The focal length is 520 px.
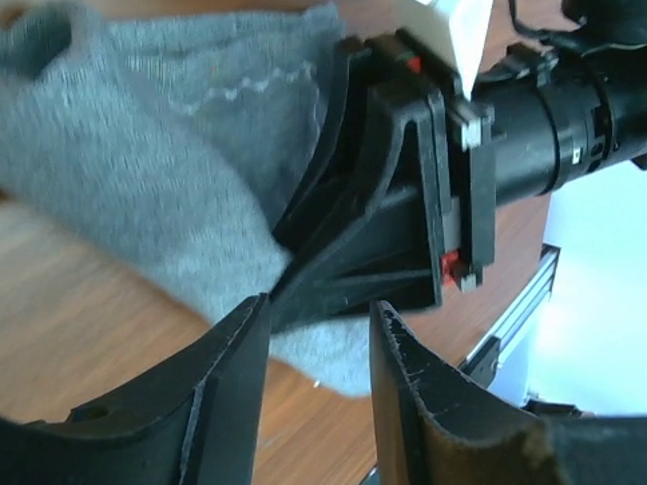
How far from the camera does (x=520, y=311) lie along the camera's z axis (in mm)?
692

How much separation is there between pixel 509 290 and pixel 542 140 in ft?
1.56

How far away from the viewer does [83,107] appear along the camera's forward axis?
15.4cm

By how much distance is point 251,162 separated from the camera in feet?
0.77

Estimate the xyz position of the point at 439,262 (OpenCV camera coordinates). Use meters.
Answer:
(0.047, 0.008, 0.209)

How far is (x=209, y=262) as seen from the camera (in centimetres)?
19.7

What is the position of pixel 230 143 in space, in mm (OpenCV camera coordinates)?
(-40, -43, 226)

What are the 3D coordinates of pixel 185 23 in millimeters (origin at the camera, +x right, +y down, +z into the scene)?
(-52, -82, 194)

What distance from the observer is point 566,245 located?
0.72 m

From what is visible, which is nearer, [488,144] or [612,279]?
[488,144]

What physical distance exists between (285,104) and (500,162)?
0.333 feet

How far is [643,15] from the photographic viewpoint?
0.575ft

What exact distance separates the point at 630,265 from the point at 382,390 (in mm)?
702

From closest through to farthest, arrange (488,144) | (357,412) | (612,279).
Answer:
(488,144) → (357,412) → (612,279)

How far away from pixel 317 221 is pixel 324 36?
0.09 m

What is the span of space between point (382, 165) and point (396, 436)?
117 mm

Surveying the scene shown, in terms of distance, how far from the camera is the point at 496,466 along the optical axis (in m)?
0.04

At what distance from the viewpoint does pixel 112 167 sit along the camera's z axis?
166 mm

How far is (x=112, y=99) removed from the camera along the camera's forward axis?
160 mm

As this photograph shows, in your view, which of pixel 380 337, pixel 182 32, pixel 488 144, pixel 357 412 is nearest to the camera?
pixel 380 337

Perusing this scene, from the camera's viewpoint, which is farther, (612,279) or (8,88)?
(612,279)

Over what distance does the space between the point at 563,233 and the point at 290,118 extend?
59.7cm

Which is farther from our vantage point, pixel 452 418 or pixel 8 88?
pixel 8 88
